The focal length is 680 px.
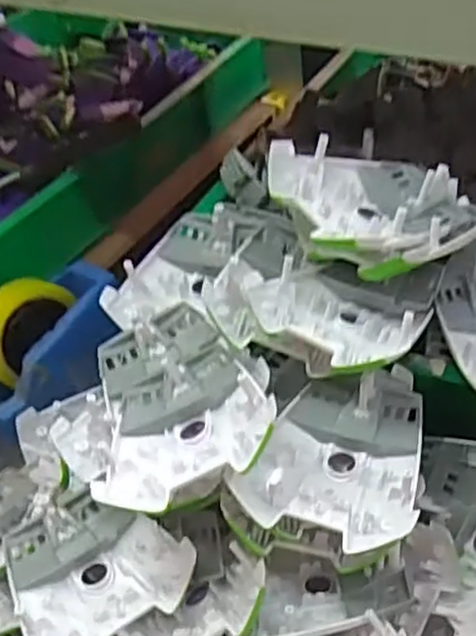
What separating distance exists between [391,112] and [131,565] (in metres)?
0.410

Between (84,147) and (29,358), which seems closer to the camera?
(29,358)

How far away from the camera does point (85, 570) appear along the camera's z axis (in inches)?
15.93

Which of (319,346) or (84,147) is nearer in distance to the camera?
(319,346)

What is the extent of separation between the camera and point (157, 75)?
0.919 m

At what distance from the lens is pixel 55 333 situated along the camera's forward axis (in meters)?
0.637

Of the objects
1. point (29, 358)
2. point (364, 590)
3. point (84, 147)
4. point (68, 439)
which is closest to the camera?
point (364, 590)

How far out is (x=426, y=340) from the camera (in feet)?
1.414

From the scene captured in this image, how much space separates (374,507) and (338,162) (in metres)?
0.221

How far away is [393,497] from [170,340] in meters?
0.185

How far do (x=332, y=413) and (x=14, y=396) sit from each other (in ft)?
1.097

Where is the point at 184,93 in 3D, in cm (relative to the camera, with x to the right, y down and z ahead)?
(-5.2, -23.8, 83.8)

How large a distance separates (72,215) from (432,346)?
1.537ft

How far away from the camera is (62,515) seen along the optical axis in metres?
0.428

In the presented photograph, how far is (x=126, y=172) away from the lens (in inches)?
30.36

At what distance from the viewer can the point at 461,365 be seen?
387mm

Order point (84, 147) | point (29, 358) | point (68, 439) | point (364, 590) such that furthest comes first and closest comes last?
1. point (84, 147)
2. point (29, 358)
3. point (68, 439)
4. point (364, 590)

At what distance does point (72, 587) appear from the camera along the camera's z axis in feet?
1.293

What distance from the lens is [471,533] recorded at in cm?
37.6

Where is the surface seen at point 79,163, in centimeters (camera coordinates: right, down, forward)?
(-14.9, -14.1, 73.8)

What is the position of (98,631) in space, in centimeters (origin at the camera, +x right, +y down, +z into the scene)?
(-7.8, 17.3, 36.2)

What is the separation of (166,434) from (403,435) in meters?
0.137
